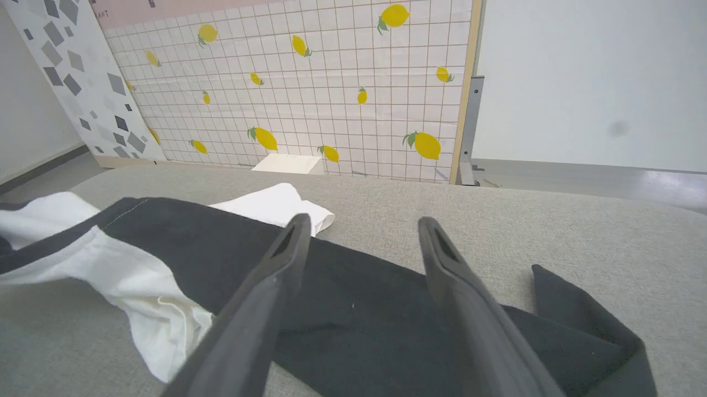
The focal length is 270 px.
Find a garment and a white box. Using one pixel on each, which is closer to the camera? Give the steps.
Garment: at (364, 346), depth ≈ 19.5 cm
White box: at (278, 163), depth ≈ 99.6 cm
Compare the depths: 19.5 < 99.6
Closer to the camera: garment
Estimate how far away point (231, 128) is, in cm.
104.9
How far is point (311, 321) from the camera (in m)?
0.209
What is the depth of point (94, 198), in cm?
44.3
